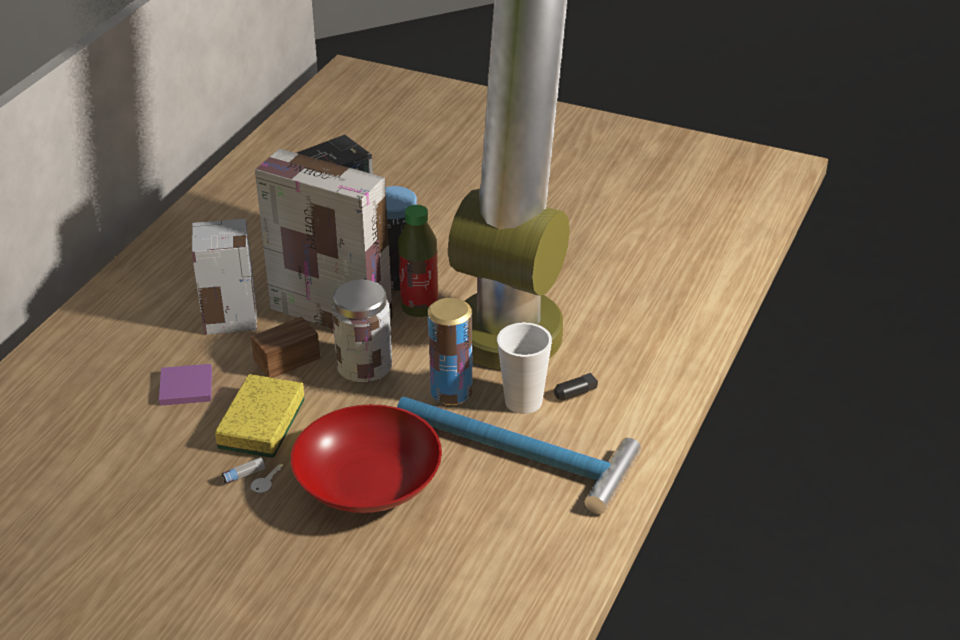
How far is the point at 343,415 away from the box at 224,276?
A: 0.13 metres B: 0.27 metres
B
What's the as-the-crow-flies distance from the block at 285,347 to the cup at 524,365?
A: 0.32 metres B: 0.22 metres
A
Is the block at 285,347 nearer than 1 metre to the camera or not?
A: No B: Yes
A
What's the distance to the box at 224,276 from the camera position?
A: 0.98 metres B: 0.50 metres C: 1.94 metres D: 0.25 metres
C
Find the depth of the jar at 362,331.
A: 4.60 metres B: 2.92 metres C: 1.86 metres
C
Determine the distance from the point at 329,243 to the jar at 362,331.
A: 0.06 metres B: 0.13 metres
B
